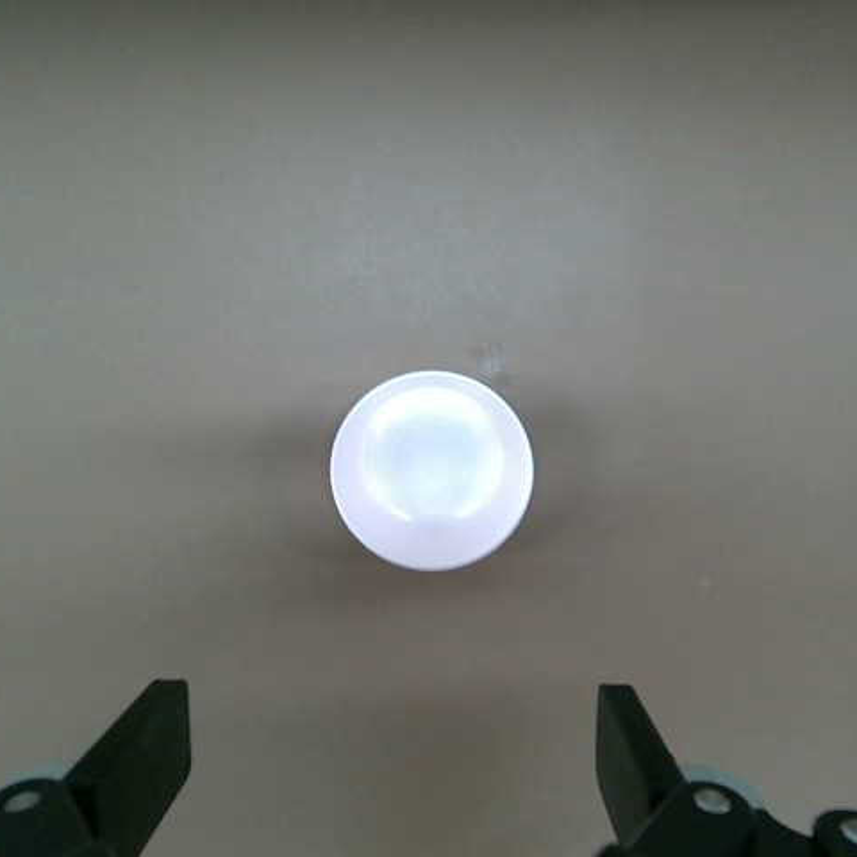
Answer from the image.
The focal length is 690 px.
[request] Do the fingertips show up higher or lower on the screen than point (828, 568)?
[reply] lower
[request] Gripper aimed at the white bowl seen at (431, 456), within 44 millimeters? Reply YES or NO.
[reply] YES
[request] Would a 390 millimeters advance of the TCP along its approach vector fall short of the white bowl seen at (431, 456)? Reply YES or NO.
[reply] NO
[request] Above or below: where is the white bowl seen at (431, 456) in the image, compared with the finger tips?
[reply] above
